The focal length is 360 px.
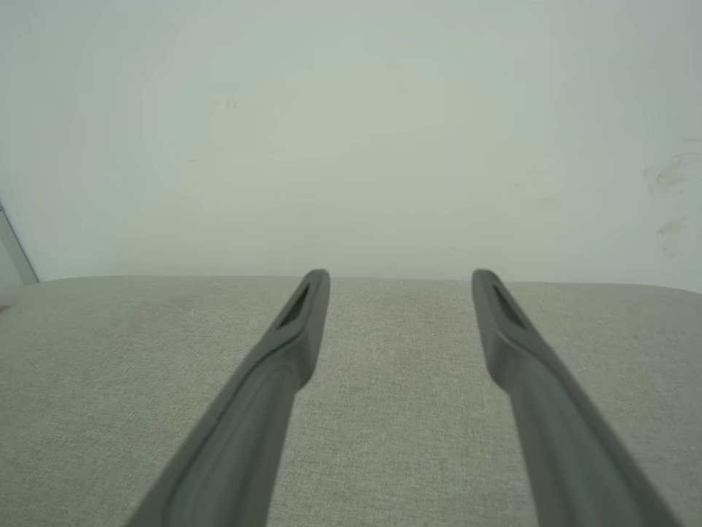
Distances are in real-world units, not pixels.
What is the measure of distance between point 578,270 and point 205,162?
2.379 ft

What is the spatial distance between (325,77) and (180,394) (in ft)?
1.661

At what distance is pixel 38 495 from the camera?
0.259 metres

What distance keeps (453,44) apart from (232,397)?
0.599m

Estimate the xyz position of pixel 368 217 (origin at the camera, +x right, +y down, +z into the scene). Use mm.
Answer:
(32, -86, 665)

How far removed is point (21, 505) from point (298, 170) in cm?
54.8

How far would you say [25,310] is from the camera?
547mm

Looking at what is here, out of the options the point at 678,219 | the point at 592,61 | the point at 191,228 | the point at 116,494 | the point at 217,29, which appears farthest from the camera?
the point at 191,228

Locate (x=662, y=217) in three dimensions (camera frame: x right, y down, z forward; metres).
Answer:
(0.517, -0.076, 0.523)

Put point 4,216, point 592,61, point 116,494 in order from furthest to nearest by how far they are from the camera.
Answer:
point 4,216, point 592,61, point 116,494

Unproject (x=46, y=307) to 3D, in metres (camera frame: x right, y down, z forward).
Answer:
(-0.432, 0.063, 0.543)

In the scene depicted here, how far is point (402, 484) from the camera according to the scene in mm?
228

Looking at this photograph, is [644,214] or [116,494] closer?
[116,494]

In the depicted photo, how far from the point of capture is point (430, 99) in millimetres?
557

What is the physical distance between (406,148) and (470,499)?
517 mm

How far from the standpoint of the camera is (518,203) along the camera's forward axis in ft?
1.908

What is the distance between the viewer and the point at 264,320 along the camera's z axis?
427mm

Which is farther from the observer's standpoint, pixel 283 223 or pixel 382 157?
pixel 283 223

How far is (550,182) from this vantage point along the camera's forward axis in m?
0.554

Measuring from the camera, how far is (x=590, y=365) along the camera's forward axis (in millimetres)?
297

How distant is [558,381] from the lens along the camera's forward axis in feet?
0.214

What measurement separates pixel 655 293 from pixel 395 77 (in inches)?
19.31
